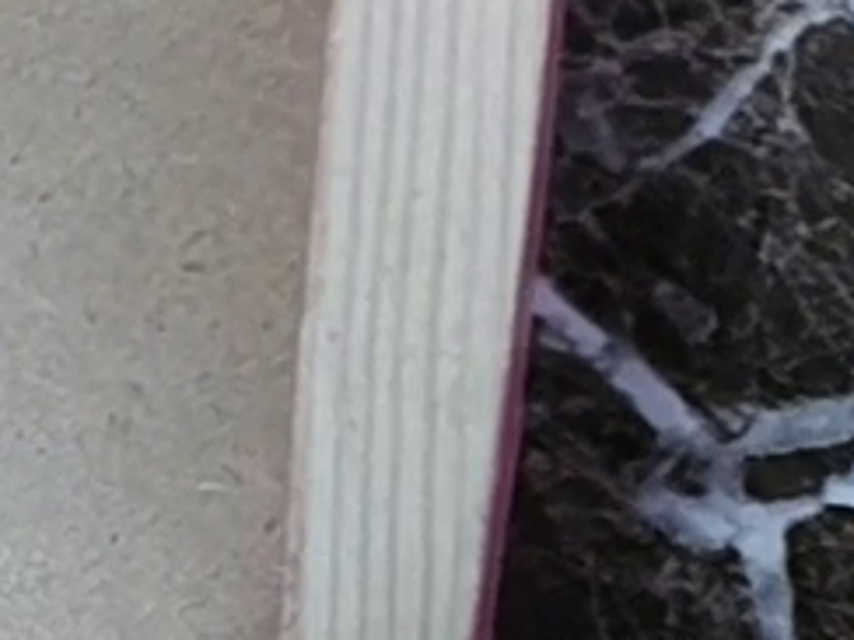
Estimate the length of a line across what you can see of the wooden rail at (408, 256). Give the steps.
Physical size ≈ 1.7 cm
Endpoints: (308, 247), (528, 268)
Size in the image = √((528 - 308)² + (268 - 247)²) = 221 px
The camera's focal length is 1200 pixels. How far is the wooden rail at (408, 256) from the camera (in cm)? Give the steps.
Depth = focal length × physical size / size in the image = 1200 × 1.7 / 221 = 9.2 cm
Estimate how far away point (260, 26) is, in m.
0.094
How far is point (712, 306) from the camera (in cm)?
9.4
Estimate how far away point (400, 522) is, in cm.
9.2
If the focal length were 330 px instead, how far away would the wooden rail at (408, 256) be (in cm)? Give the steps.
Depth = focal length × physical size / size in the image = 330 × 1.7 / 221 = 2.5 cm
